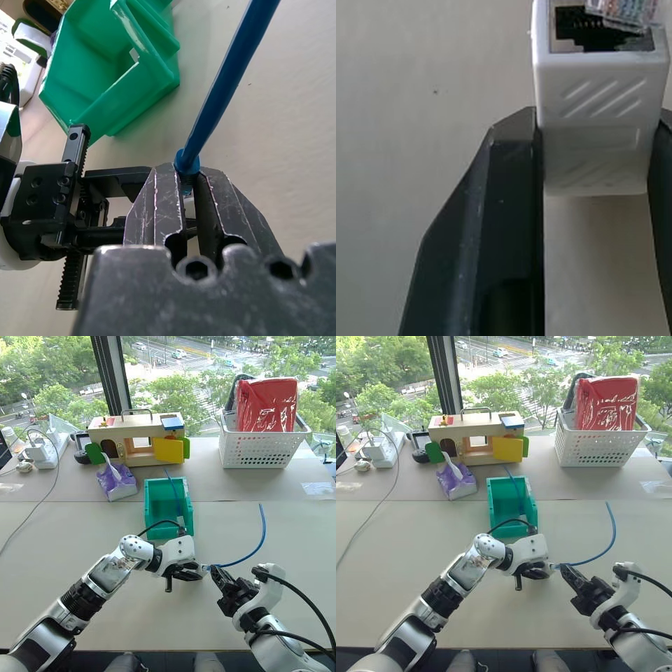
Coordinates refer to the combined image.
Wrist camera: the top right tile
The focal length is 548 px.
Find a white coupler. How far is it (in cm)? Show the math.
Pixel: (596, 102)
Edge pixels: (535, 94), (663, 94)
Size in pixels = 663 − 535 = 128 px
Physical size ≈ 2.0 cm
Depth = focal length × physical size / size in pixels = 548 × 2.0 / 128 = 8.6 cm
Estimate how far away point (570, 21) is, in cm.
8.6
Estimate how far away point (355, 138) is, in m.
0.116
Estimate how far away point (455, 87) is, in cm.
12.0
